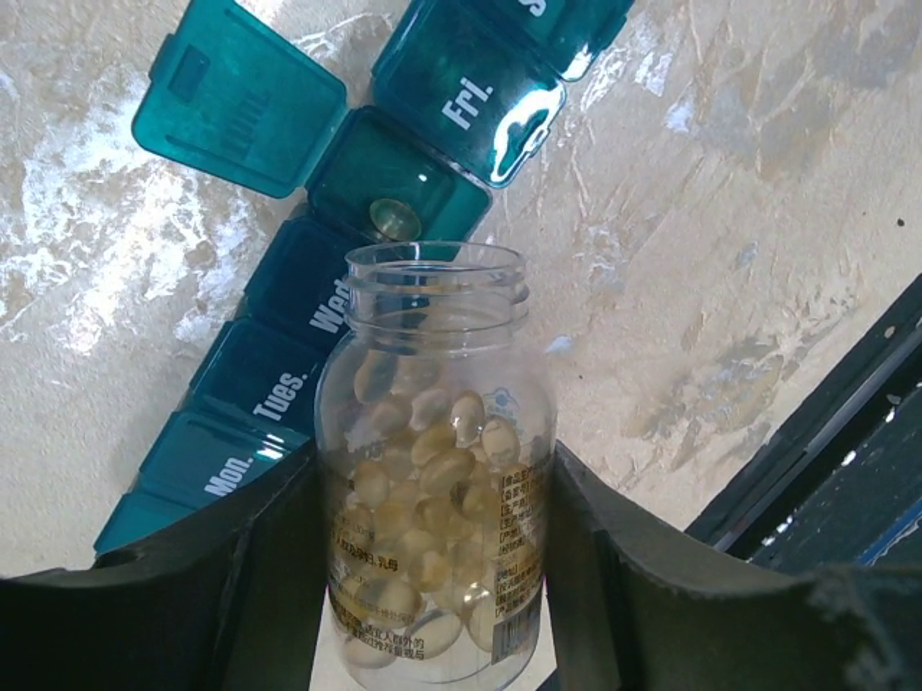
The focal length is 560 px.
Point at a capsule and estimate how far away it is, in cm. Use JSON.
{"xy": [468, 416], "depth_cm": 10.5}
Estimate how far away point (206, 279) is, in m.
0.15
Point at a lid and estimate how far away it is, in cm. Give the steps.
Location: (238, 107)
Edge pixels: (200, 169), (279, 36)
Size in pixels = √((279 - 200)² + (169 - 36)²) = 155 px
True size ≈ 2.7 cm
Distance from the camera = focal length · true size / size in pixels = 560 · 2.7 / 155 = 9.8 cm
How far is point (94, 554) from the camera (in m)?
0.18
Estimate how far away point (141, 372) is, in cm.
15.7
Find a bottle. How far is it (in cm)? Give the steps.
Location: (437, 413)
Edge pixels: (324, 467), (549, 464)
Size in pixels = √((549 - 324)² + (467 - 464)²) = 225 px
True size ≈ 4.5 cm
Distance from the camera = focal length · true size / size in pixels = 560 · 4.5 / 225 = 11.2 cm
